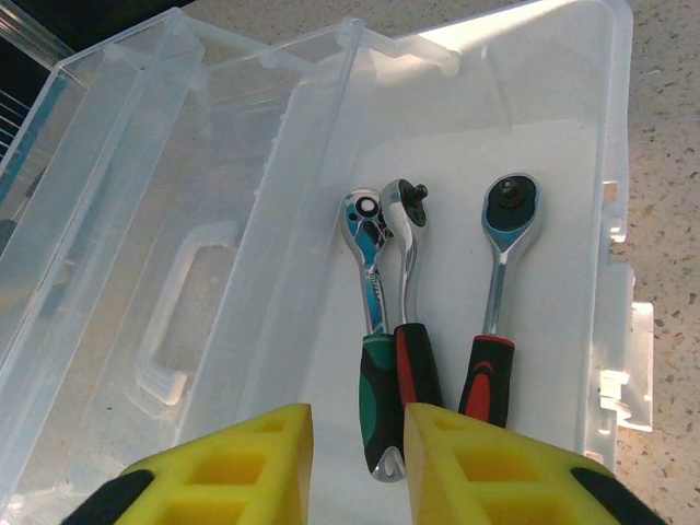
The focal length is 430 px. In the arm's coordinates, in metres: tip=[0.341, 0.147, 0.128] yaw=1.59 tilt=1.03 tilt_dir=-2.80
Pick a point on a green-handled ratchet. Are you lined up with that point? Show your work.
Green-handled ratchet: pixel (377, 371)
Where the gripper would land if lowered straight down: (483, 458)
Gap right in the image ~ -0.039 m
Gap up in the image ~ 0.039 m
Image right, in the arm's axes = (cos(yaw), sin(yaw)) = (cos(1.59), sin(1.59)) = (-0.019, 1.000)
Image up, in the arm's axes = (-sin(yaw), cos(yaw)) = (-1.000, -0.019)
Move = gap right * image right + gap up * image up = -0.039 * (-0.019, 1.000) + 0.039 * (-1.000, -0.019) = (-0.038, -0.040) m
Target = tip + move = (0.341, 0.147) + (-0.038, -0.040) = (0.303, 0.107) m
Distance to move = sqrt((-0.038)**2 + (-0.040)**2) = 0.055 m
Lined up (within 0.02 m)? 0.055 >= 0.02, so no
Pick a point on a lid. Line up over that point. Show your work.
Lid: pixel (131, 197)
Where the gripper would land if lowered straight down: (483, 458)
Gap right in the image ~ -0.123 m
Gap up in the image ~ 0.111 m
Image right, in the arm's axes = (cos(yaw), sin(yaw)) = (cos(1.59), sin(1.59)) = (-0.019, 1.000)
Image up, in the arm's axes = (-sin(yaw), cos(yaw)) = (-1.000, -0.019)
Move = gap right * image right + gap up * image up = -0.123 * (-0.019, 1.000) + 0.111 * (-1.000, -0.019) = (-0.109, -0.125) m
Target = tip + move = (0.341, 0.147) + (-0.109, -0.125) = (0.232, 0.022) m
Distance to move = sqrt((-0.109)**2 + (-0.125)**2) = 0.166 m
Lined up before moving (within 0.02 m)? 0.166 >= 0.02, so no
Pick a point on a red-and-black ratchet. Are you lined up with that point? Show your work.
Red-and-black ratchet: pixel (415, 349)
Where the gripper would land if lowered straight down: (483, 458)
Gap right in the image ~ -0.020 m
Gap up in the image ~ 0.046 m
Image right, in the arm's axes = (cos(yaw), sin(yaw)) = (cos(1.59), sin(1.59)) = (-0.019, 1.000)
Image up, in the arm's axes = (-sin(yaw), cos(yaw)) = (-1.000, -0.019)
Move = gap right * image right + gap up * image up = -0.020 * (-0.019, 1.000) + 0.046 * (-1.000, -0.019) = (-0.046, -0.021) m
Target = tip + move = (0.341, 0.147) + (-0.046, -0.021) = (0.295, 0.126) m
Distance to move = sqrt((-0.046)**2 + (-0.021)**2) = 0.051 m
Lined up (within 0.02 m)? 0.051 >= 0.02, so no
